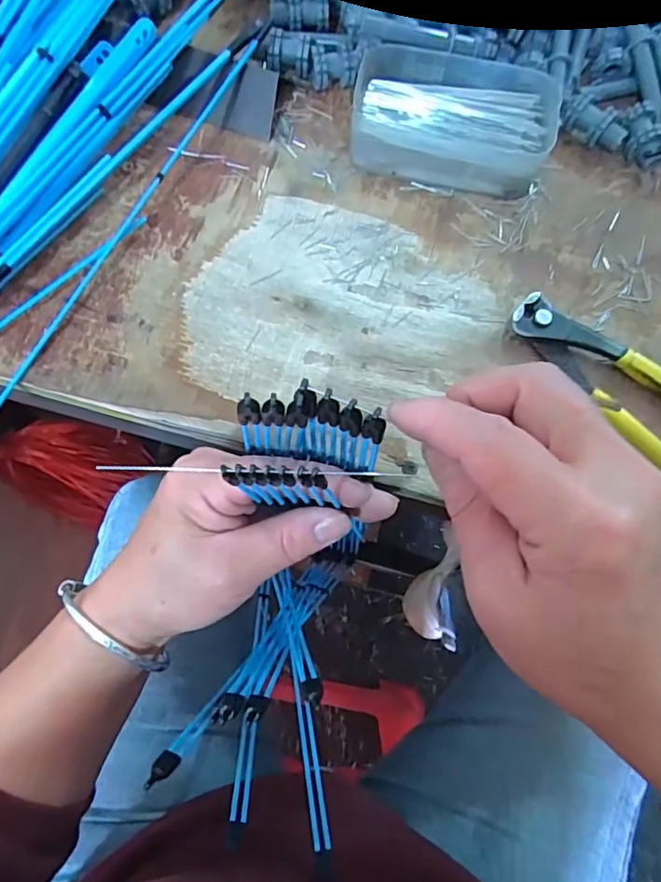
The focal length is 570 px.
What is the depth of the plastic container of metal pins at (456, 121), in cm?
34.9
